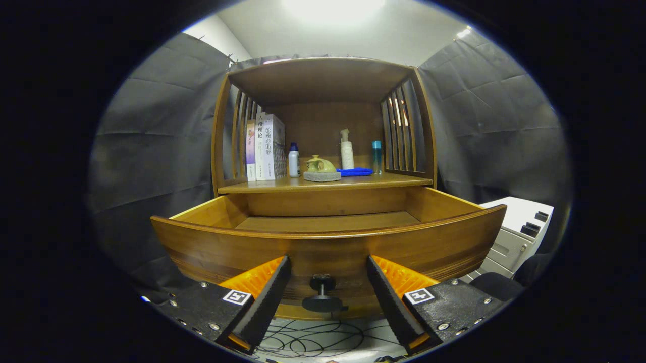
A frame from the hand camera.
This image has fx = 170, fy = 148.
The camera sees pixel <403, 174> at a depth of 51.8cm.
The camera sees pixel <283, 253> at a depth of 14.1cm.
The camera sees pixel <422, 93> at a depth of 30.5cm.
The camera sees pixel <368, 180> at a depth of 40.7cm.
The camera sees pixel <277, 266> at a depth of 11.9cm.
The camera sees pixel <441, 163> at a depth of 101.5cm.
